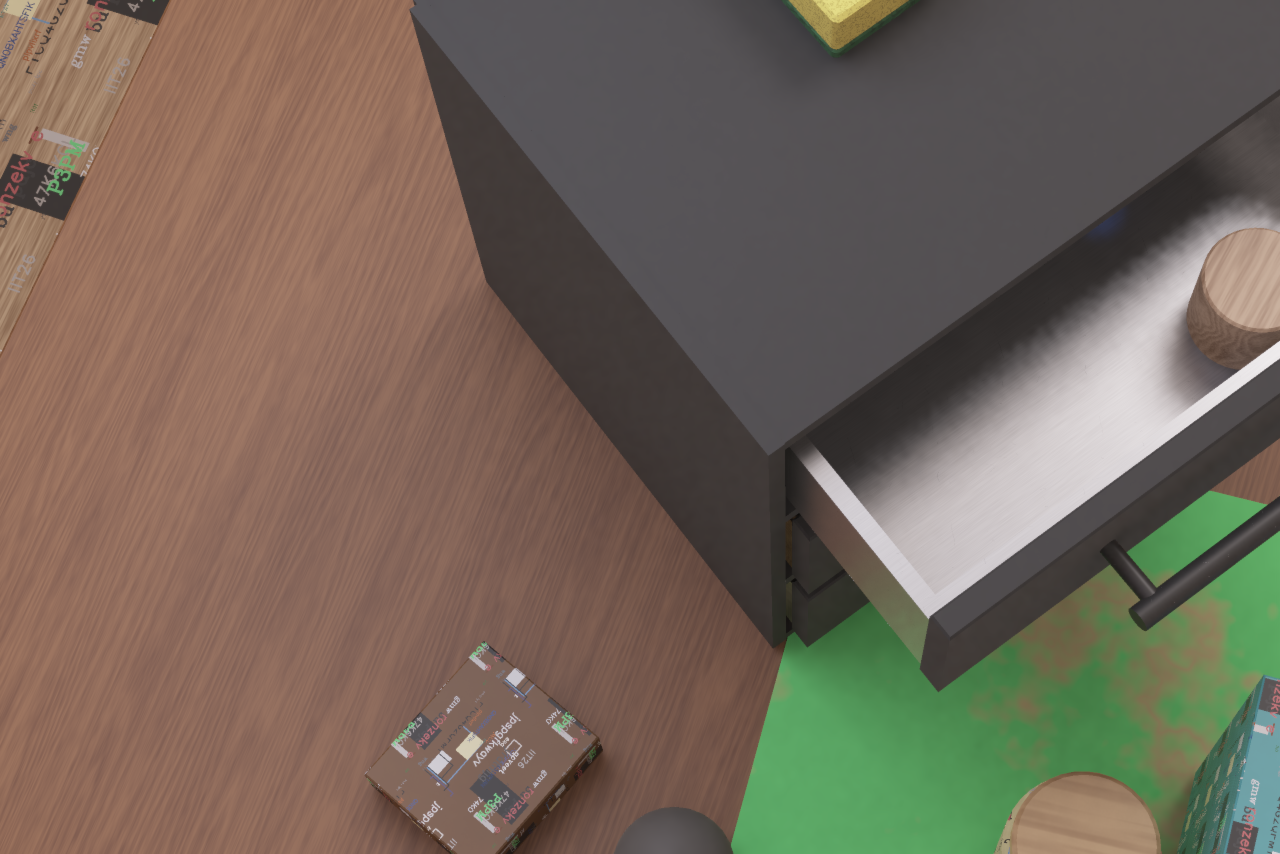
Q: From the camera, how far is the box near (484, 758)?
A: About 1.19 meters
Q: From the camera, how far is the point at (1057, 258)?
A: About 1.08 meters
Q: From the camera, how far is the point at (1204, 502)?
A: About 1.24 meters
